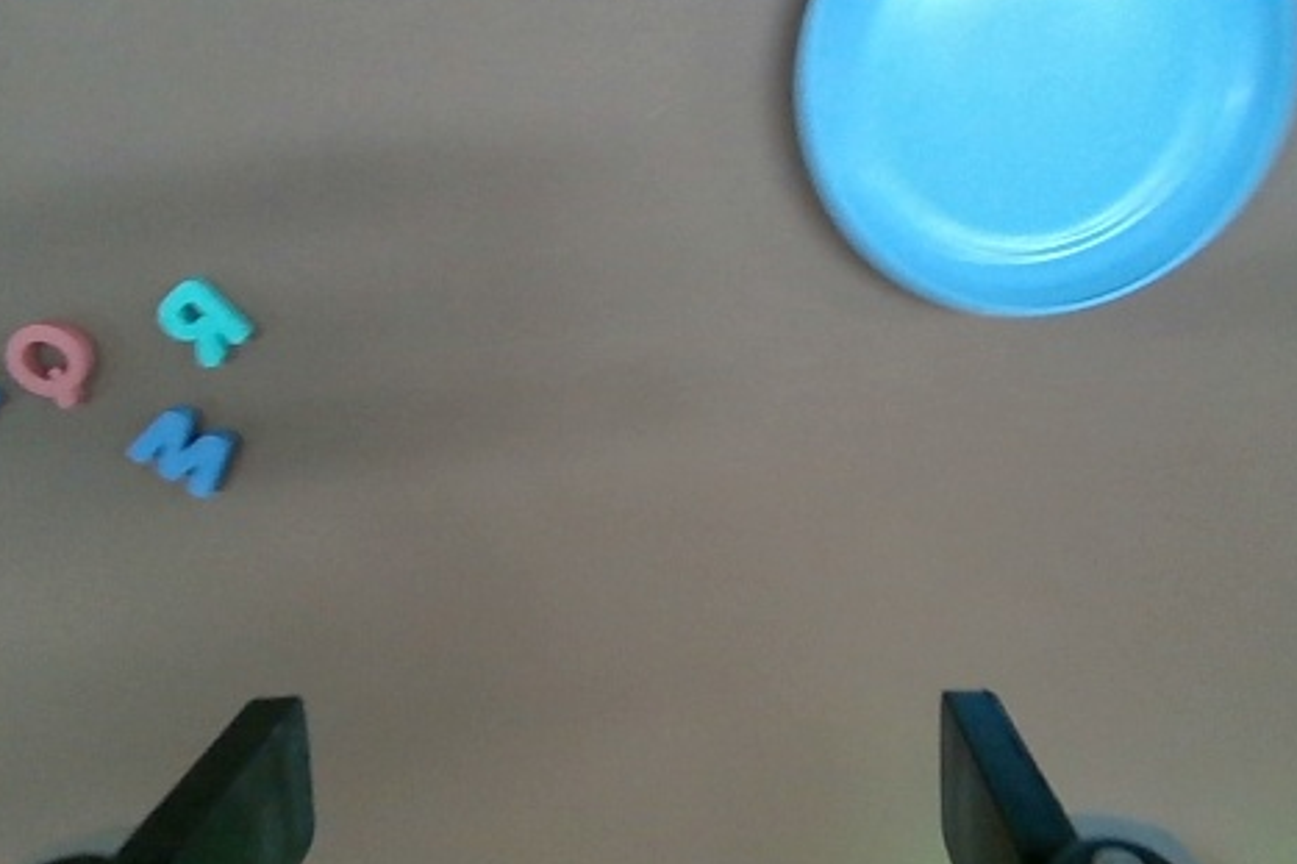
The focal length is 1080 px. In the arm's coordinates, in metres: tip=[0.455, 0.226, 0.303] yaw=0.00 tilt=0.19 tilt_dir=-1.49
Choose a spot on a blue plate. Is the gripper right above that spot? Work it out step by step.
Blue plate: pixel (1053, 48)
Where the gripper would land: (653, 241)
Gap right in the picture ≈ 0.164 m
Gap up in the picture ≈ 0.078 m
Picture right, in the arm's axes = (cos(yaw), sin(yaw)) = (cos(0.00), sin(0.00)) = (1.000, 0.000)
Picture up, in the arm's axes = (-sin(yaw), cos(yaw)) = (0.000, 1.000)
Move = gap right × picture right + gap up × picture up = 0.164 × (1.000, 0.000) + 0.078 × (0.000, 1.000) = (0.164, 0.078) m
Goal = tip + move = (0.455, 0.226) + (0.164, 0.078) = (0.619, 0.304) m
Length of the move = √(0.164² + 0.078²) = 0.182 m
Lined up (within 0.02 m)? 0.182 ≥ 0.02, so no
